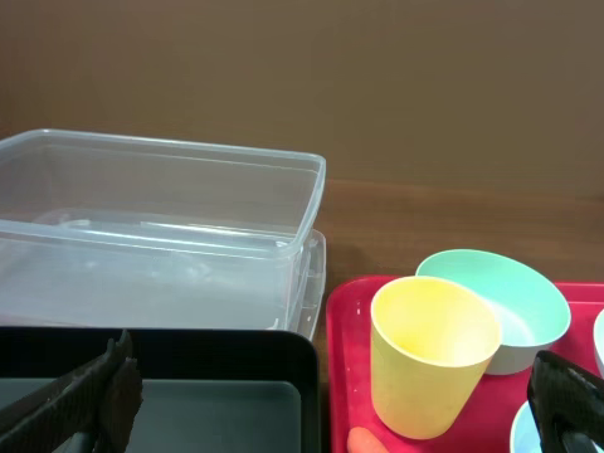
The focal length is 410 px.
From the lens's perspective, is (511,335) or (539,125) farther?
(539,125)

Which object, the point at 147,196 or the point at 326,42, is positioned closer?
the point at 147,196

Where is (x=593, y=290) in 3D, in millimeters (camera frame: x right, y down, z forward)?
(285, 62, 375)

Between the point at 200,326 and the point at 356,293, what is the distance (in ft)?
0.47

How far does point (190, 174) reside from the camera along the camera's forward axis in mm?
429

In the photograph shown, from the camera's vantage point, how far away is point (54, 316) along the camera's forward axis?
1.055 ft

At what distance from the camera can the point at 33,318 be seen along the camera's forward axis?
316 mm

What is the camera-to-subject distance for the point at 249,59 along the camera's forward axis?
55.3cm

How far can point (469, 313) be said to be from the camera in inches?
10.06

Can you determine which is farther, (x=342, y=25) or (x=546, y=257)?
(x=342, y=25)

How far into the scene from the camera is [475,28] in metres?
0.50

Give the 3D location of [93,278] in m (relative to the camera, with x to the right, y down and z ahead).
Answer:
(-0.140, 0.035, 0.286)

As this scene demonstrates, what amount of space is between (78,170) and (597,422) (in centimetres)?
48.2

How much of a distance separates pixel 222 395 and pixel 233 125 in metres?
0.41

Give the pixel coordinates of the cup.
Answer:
[430, 352]

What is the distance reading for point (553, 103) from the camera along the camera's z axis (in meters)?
0.53

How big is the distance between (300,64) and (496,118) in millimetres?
282

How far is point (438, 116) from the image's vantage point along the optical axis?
0.56 m
